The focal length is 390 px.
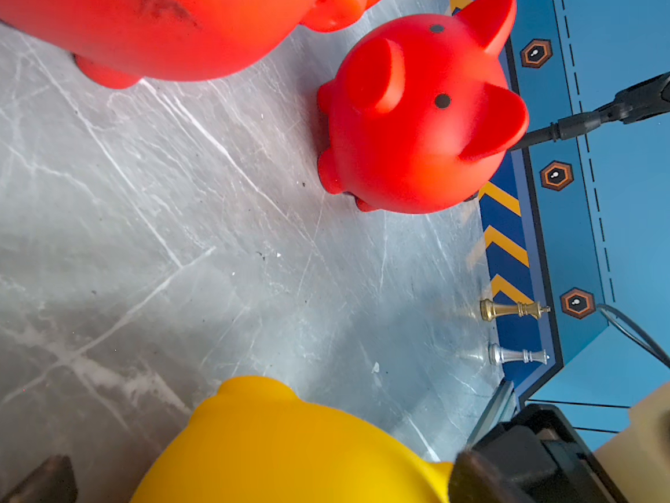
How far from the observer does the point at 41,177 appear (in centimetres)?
10.4

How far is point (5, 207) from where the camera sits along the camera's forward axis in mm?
94

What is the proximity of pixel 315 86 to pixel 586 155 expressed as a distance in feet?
1.984

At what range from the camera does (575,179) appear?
2.344 feet

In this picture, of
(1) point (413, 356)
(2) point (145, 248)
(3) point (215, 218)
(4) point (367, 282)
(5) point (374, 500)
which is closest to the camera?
(5) point (374, 500)

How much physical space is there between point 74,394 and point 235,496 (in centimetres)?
6.4

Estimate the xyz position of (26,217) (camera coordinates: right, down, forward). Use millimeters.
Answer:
(-90, -9, 99)

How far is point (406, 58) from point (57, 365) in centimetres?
19.9

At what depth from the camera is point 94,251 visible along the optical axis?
11.6 cm

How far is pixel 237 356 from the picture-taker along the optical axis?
168 mm

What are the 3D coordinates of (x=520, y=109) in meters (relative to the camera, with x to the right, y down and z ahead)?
(0.083, -0.062, 0.201)

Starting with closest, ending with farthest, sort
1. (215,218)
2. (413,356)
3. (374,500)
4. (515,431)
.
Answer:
(374,500), (215,218), (515,431), (413,356)

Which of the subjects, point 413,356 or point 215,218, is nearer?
point 215,218

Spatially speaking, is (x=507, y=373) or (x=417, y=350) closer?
(x=417, y=350)

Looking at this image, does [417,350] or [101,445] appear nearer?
[101,445]

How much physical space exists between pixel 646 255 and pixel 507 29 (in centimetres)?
60.0

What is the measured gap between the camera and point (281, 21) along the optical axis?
0.340ft

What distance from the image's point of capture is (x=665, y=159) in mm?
668

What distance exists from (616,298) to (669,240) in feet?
0.332

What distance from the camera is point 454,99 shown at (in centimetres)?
20.4

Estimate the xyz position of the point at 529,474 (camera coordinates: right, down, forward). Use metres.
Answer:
(0.079, 0.088, 0.181)

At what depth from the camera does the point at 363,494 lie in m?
0.086
